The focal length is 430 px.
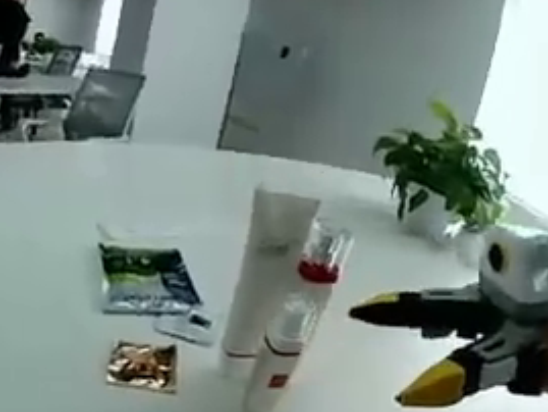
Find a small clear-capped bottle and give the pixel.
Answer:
(276, 362)

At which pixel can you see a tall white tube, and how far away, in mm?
[276, 266], 356 mm

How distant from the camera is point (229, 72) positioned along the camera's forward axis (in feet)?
10.338

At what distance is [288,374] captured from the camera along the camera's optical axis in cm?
33.0

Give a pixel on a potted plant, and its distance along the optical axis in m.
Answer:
[445, 174], 1.066 m

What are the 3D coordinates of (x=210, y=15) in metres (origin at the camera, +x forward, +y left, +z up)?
(2.880, 0.372, 1.395)

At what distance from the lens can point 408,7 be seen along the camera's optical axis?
275.2cm

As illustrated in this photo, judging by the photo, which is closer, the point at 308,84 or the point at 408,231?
the point at 408,231

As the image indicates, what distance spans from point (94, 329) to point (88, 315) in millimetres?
26

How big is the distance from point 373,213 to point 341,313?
64.4 cm

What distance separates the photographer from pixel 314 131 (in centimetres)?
338.8

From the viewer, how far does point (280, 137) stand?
3645mm

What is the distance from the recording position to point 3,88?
202.2 cm

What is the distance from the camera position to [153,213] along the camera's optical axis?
0.724 m

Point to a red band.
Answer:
(318, 268)

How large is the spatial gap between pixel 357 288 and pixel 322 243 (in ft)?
1.085

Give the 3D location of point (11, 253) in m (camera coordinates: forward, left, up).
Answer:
(0.478, 0.335, -0.049)

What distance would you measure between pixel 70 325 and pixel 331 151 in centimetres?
301.5

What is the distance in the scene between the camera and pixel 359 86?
121.36 inches

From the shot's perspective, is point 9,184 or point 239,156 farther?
point 239,156

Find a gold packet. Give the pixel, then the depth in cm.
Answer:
(137,364), 36.6 cm

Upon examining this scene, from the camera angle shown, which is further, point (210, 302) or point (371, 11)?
point (371, 11)

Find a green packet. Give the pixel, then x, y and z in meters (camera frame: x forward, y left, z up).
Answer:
(143, 276), at (0.510, 0.161, -0.085)
